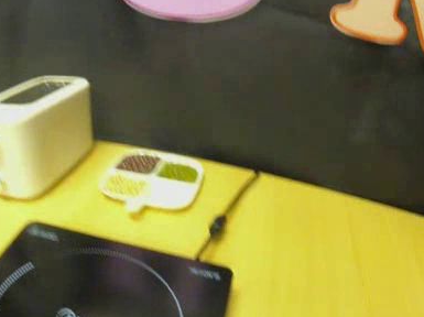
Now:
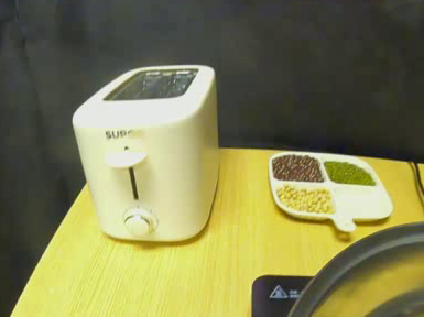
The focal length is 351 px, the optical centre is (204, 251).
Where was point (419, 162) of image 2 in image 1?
[267, 172]
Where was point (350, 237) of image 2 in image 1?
[134, 216]
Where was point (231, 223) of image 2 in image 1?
[68, 194]
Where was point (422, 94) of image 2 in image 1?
[268, 109]
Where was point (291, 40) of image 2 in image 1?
[154, 61]
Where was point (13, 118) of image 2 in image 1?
out of view
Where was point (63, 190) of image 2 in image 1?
out of view
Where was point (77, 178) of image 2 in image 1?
hidden
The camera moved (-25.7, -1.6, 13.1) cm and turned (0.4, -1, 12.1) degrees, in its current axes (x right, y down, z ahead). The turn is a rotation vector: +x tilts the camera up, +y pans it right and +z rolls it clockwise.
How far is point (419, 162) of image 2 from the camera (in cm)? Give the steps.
In image 1: (267, 172)
Lens distortion: too large to triangulate
Depth ≈ 47.6 cm
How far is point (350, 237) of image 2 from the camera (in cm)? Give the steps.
In image 1: (134, 216)
Lens distortion: too large to triangulate
Depth ≈ 36.0 cm
